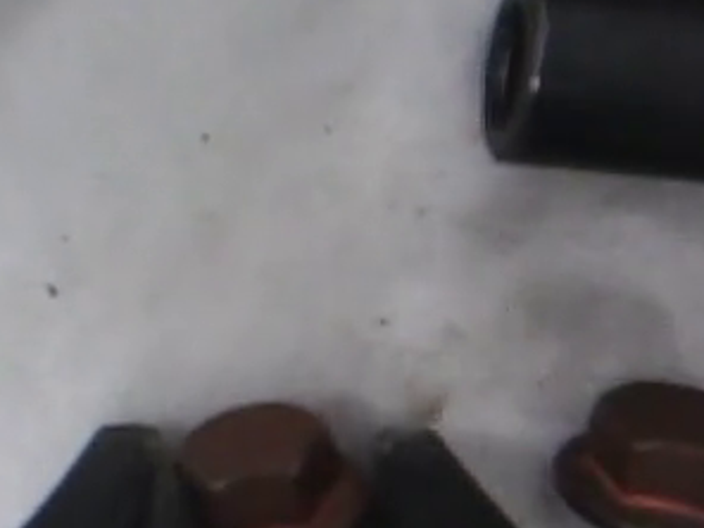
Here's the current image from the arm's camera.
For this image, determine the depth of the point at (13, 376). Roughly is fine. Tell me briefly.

Close to 12 centimeters.

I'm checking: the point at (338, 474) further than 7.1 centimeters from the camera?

yep

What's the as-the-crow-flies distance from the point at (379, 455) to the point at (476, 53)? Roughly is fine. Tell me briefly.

Straight line: 4 centimeters.

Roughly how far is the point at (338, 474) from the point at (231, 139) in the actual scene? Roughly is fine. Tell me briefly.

That's roughly 3 centimeters.

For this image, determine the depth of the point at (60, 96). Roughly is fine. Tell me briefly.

I'd estimate 11 centimeters.

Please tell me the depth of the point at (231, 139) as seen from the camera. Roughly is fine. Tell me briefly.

That's 11 centimeters.

